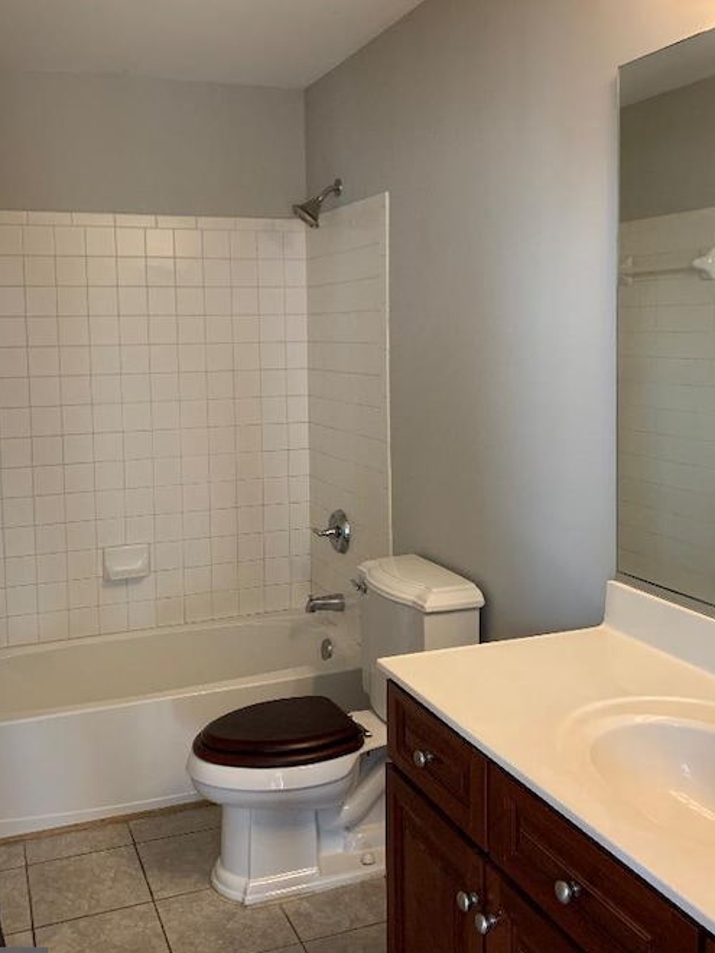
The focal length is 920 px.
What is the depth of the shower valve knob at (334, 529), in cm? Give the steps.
Opposite edges: (327, 520), (349, 548)
True size ≈ 13.0 cm
Size in the image = √((349 − 327)² + (548 − 520)²) = 36 px
Depth = focal length × true size ÷ size in the image = 920 × 13.0 ÷ 36 = 332.2 cm
